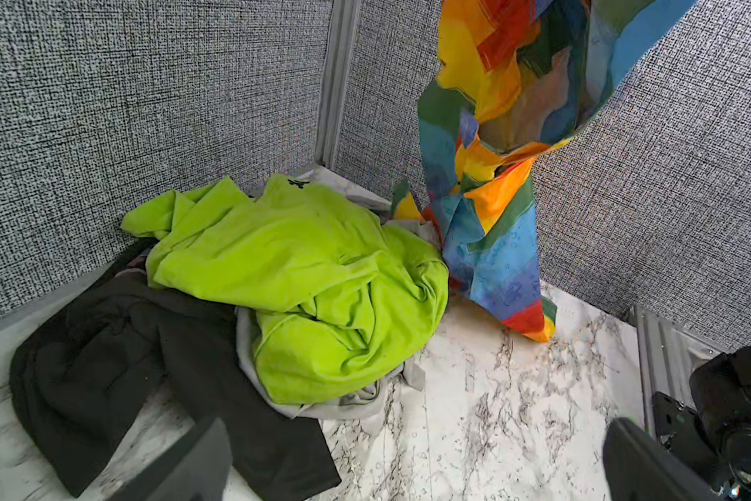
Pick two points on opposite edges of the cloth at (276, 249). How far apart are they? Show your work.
Actual size ≈ 32.4 cm
Edges: (211, 186), (397, 366)
Size in pixels = √((397 − 211)² + (366 − 186)²) = 259 px
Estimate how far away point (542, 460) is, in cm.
46.1
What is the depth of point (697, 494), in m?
0.07
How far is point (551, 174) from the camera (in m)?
0.75
